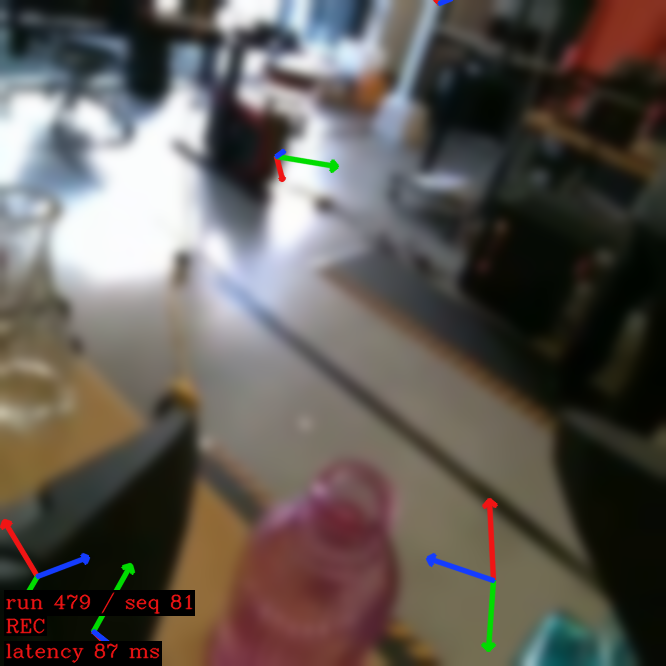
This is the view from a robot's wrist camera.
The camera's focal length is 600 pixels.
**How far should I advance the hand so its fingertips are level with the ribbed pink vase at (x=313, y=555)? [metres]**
0.065 m

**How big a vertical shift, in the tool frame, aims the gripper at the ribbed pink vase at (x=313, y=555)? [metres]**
down 0.084 m

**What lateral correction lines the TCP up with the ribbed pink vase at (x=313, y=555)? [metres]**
left 0.014 m

